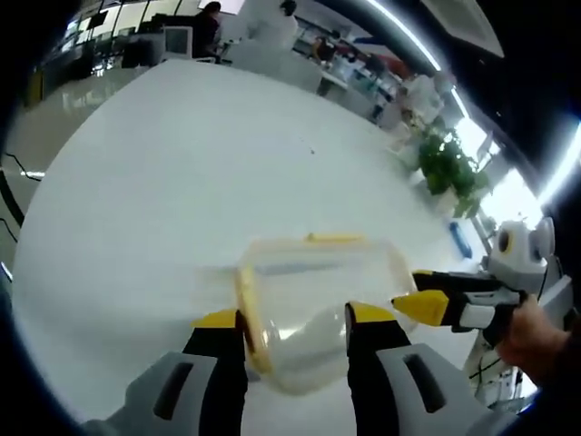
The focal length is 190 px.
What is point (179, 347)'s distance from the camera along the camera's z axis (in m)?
0.11

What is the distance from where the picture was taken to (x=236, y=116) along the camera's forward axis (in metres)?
0.35

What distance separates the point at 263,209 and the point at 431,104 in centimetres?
165.1

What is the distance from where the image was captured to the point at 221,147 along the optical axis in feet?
0.90

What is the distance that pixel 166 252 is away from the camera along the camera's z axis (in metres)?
0.15

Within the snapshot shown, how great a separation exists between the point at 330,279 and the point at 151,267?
176 mm

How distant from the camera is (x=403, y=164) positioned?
754mm

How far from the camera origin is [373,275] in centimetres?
19.8

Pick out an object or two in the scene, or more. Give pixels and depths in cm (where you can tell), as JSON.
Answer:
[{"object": "potted plant", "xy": [445, 158], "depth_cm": 51.1}, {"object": "clear plastic food container", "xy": [318, 287]}, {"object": "white table", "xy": [182, 163], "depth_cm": 21.9}]

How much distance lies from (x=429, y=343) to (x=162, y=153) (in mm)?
528

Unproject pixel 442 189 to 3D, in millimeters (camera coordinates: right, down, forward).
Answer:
(538, -106, 552)

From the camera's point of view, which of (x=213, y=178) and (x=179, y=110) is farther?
(x=179, y=110)

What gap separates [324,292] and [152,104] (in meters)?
0.46

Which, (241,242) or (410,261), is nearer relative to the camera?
(241,242)

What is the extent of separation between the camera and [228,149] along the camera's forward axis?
0.28 m

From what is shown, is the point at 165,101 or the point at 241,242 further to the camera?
the point at 165,101

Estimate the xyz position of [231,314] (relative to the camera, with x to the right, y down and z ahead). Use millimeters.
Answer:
(-36, 54, 94)

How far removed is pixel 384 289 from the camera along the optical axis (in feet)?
0.62
